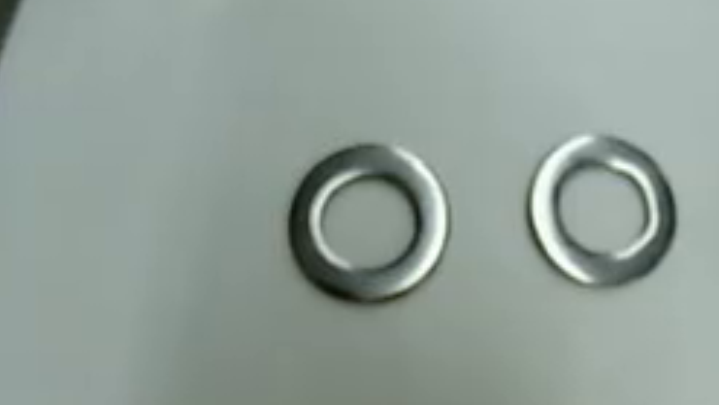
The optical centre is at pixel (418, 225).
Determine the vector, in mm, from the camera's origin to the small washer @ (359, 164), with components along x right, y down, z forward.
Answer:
(-16, -13, 141)
